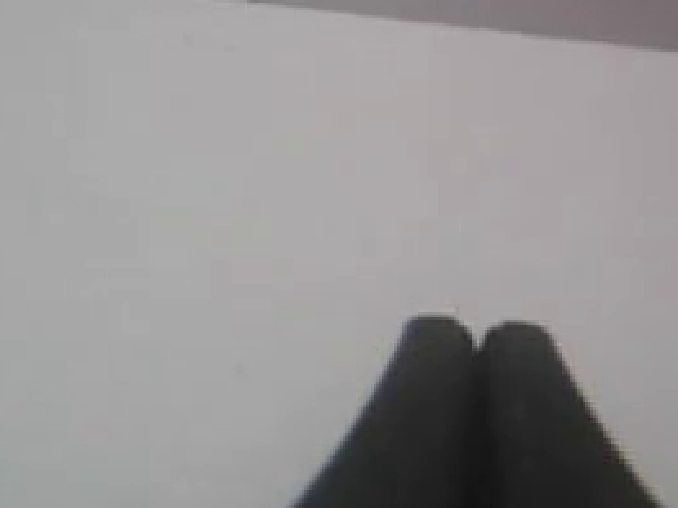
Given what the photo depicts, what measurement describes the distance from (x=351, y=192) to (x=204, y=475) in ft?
0.619

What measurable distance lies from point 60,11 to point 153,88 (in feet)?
0.361

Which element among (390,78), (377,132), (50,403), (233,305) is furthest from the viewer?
(390,78)

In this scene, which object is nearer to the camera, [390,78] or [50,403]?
[50,403]

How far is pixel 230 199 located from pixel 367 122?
101 mm

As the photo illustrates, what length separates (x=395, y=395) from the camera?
0.338 feet

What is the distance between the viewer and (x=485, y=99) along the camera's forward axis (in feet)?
2.188

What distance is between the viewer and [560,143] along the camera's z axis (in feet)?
2.067

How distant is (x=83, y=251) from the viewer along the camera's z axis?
0.523 metres

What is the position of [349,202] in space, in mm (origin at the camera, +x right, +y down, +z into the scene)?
(4, -23, 569)

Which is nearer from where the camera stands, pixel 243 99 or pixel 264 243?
pixel 264 243

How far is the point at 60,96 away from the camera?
0.636m

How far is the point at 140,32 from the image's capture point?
70.9 centimetres

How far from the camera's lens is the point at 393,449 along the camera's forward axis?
0.093m

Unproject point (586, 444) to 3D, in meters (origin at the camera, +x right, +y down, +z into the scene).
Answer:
(0.018, 0.014, 0.094)

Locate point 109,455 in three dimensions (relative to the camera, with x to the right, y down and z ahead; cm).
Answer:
(-7.2, 6.2, 42.8)

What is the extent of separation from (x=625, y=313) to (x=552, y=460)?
42.9 centimetres

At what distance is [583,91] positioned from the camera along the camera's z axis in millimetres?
685

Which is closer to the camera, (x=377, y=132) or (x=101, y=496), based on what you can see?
(x=101, y=496)

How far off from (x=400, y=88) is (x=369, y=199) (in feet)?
0.394

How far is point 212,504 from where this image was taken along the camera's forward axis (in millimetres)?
413

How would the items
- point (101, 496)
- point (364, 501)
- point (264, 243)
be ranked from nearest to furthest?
point (364, 501) → point (101, 496) → point (264, 243)

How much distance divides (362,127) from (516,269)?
0.138 m
